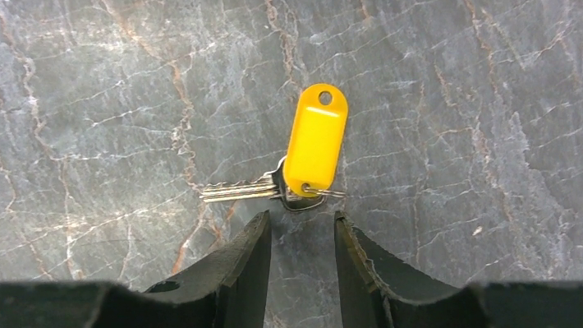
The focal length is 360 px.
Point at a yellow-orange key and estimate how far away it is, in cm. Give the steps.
Location: (321, 117)
Edges: (312, 196), (318, 84)
Apparent size = √((318 - 312)² + (196 - 84)²) = 112 px
Actual size ≈ 4.7 cm
Distance = focal length · actual size / apparent size = 360 · 4.7 / 112 = 15.1 cm
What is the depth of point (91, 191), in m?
0.141
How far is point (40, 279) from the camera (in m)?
0.142
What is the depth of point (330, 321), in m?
0.167
